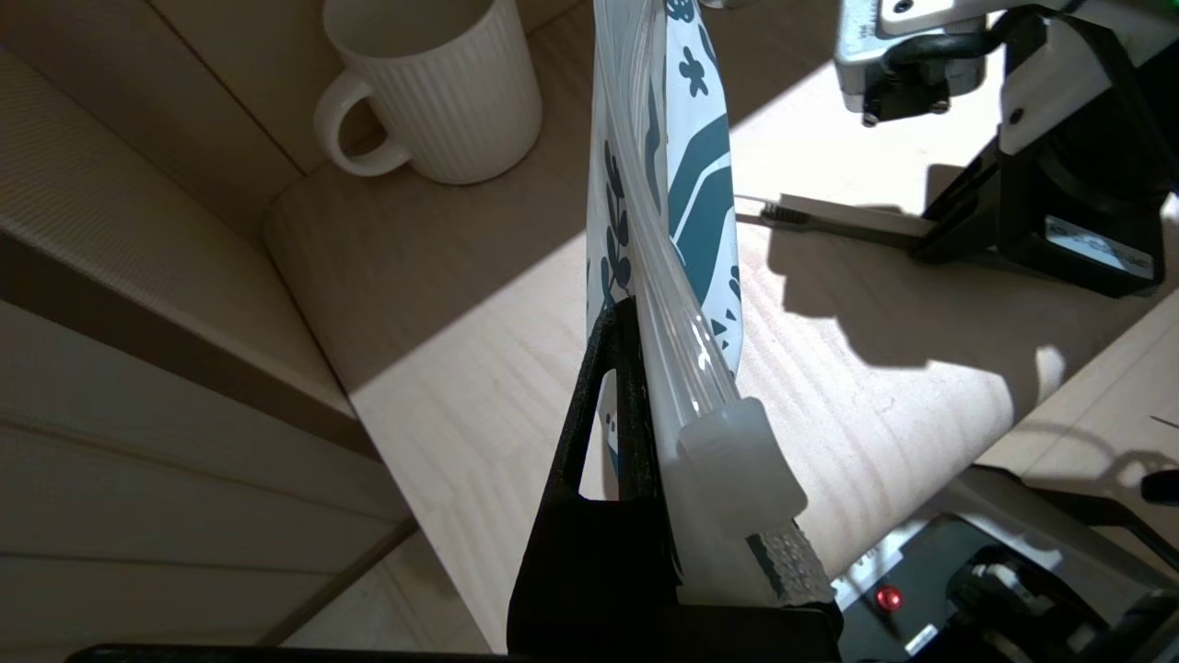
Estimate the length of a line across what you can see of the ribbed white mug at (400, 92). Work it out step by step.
Real size ≈ 11.4 cm
Opposite edges: (324, 92), (540, 92)
Size in the image = 540 - 324 = 216 px
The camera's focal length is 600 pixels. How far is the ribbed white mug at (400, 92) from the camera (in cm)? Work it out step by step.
Distance from the camera = focal length · real size / size in the image = 600 · 11.4 / 216 = 31.7 cm
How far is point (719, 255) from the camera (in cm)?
14.7
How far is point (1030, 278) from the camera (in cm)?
29.0
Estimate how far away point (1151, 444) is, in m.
0.956
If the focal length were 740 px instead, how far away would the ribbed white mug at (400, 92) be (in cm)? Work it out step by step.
Distance from the camera = focal length · real size / size in the image = 740 · 11.4 / 216 = 39.1 cm
